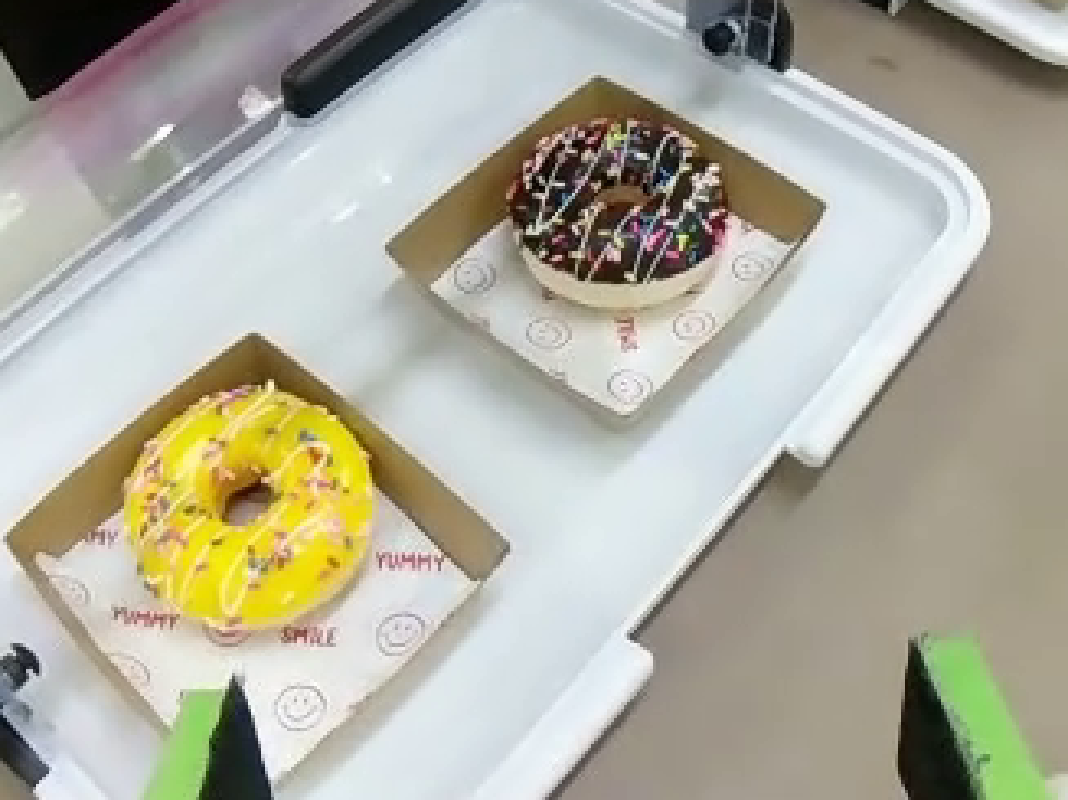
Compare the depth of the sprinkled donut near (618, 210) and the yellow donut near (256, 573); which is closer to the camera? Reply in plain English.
Of the sprinkled donut near (618, 210) and the yellow donut near (256, 573), nearest the camera position is the yellow donut.
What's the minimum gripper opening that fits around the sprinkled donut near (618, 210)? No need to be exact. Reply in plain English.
The width of the sprinkled donut near (618, 210) is 4 inches.
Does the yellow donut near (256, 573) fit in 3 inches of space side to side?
no
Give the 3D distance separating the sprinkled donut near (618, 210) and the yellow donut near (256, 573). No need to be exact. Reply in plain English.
The distance of the sprinkled donut near (618, 210) from the yellow donut near (256, 573) is about 8 inches.
